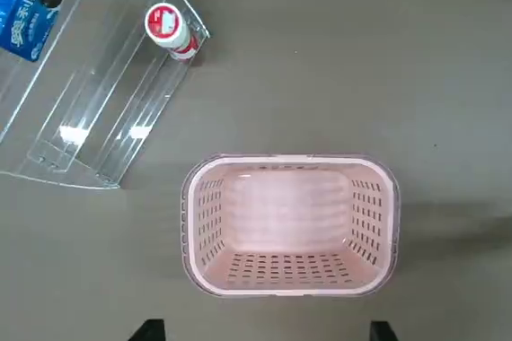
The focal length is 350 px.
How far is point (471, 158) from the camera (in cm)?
65.5
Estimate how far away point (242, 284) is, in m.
0.512
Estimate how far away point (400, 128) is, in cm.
64.2
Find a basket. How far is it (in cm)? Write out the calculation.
Pixel: (291, 160)
Edges: (181, 225), (398, 225)
Size in pixels = 398 - 181 = 217 px
Real size ≈ 29.8 cm
Depth = focal length × real size / size in pixels = 350 × 29.8 / 217 = 48.1 cm
